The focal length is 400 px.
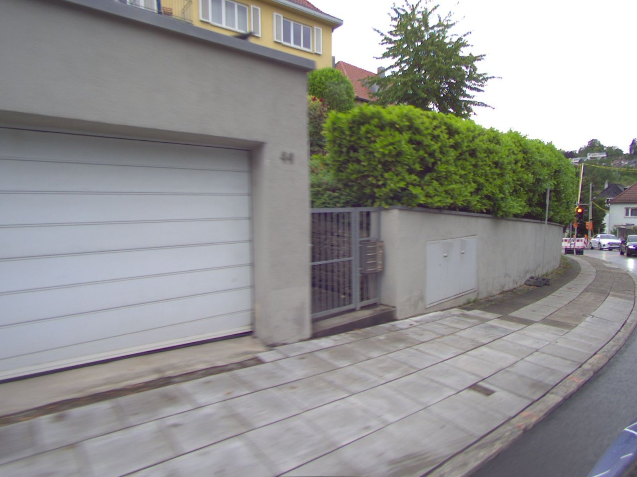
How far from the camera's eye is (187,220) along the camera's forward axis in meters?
4.20

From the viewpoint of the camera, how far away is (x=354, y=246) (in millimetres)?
5747

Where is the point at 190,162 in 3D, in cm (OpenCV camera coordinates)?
(-137, -78, 421)

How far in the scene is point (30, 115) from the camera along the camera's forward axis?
307 cm

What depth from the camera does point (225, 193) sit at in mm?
4438

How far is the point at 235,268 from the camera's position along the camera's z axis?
15.1ft

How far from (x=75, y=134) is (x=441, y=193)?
5167mm

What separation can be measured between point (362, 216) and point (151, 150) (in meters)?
3.86

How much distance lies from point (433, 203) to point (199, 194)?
12.2 ft

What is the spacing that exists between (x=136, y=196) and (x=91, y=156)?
506mm

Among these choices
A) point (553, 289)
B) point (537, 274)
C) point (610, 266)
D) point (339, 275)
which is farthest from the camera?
point (610, 266)

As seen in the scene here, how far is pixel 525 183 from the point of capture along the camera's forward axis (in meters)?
9.39

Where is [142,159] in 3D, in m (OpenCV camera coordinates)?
(-1.74, -0.75, 3.91)

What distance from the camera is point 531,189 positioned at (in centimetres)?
988

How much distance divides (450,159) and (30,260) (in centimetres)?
584

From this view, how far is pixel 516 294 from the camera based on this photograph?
872cm

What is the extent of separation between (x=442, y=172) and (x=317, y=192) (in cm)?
254

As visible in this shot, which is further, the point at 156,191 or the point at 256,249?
the point at 256,249

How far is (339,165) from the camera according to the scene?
6463mm

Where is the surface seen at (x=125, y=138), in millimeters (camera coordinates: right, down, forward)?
(-1848, -928, 3788)

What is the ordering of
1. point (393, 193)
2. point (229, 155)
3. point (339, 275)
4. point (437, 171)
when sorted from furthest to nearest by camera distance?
point (339, 275) → point (437, 171) → point (393, 193) → point (229, 155)

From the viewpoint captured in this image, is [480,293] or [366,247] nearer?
[366,247]

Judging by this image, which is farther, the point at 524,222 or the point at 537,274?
the point at 537,274
